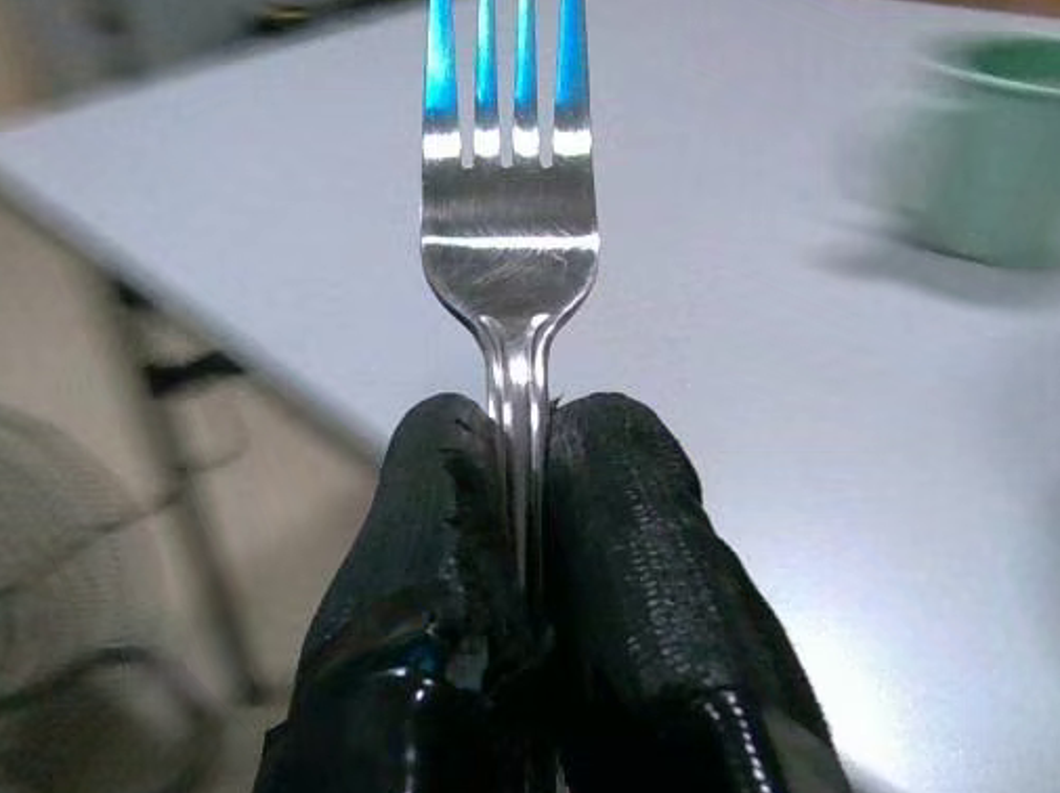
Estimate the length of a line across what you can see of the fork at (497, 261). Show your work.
Real size ~ 2.4 cm
Opposite edges: (422, 261), (597, 261)
Size in pixels = 597 - 422 = 175 px
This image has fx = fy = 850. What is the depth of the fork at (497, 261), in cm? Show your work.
Distance = focal length * real size / size in pixels = 850 * 2.4 / 175 = 11.7 cm
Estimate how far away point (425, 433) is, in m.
0.086
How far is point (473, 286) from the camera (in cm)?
11.4
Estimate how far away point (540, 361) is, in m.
0.108
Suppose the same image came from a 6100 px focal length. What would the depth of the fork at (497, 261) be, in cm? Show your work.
Distance = focal length * real size / size in pixels = 6100 * 2.4 / 175 = 83.7 cm
